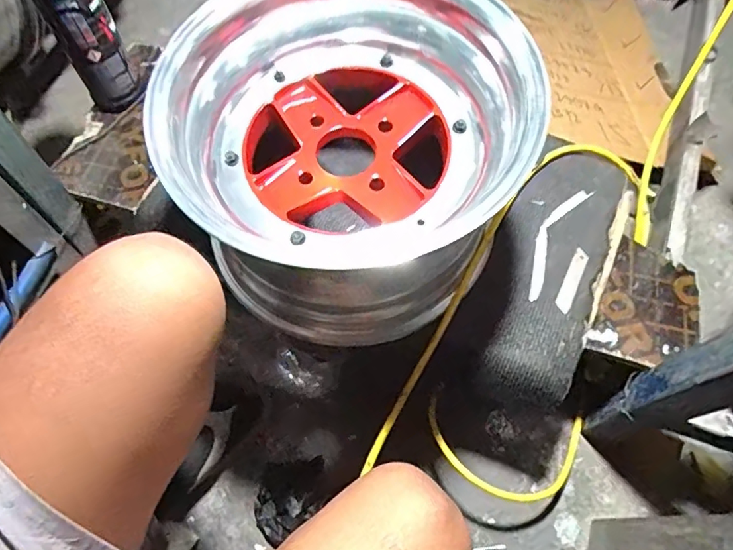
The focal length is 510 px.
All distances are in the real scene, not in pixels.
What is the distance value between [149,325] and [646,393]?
0.552 metres

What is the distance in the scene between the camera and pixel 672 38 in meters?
1.109

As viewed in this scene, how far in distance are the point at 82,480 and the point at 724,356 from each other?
536mm

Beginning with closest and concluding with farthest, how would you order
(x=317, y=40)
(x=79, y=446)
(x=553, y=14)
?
(x=79, y=446) → (x=317, y=40) → (x=553, y=14)

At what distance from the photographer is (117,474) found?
316mm

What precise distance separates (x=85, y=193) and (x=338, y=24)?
424 mm

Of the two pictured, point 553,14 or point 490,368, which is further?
point 553,14

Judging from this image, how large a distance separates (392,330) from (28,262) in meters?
0.513

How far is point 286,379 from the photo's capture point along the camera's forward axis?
0.732m

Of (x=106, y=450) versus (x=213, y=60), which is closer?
(x=106, y=450)

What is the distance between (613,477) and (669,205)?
39.4 centimetres

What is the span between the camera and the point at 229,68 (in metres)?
0.593

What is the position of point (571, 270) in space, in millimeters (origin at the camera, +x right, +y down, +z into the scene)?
(253, -5, 659)

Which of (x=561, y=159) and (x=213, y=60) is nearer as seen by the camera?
(x=213, y=60)

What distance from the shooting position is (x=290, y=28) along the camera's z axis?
61.2 cm

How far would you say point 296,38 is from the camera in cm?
61.9

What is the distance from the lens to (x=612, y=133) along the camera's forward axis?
0.922 m

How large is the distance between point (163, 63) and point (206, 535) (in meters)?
0.590

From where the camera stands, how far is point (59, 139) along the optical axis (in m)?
1.062

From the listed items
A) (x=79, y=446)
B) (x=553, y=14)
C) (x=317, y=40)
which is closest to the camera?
(x=79, y=446)

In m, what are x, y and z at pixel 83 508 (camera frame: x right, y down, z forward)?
(-0.178, 0.147, 0.308)

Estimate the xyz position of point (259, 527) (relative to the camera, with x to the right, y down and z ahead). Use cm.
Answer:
(-14.6, 34.1, 68.1)

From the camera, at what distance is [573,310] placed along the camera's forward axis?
0.631 metres
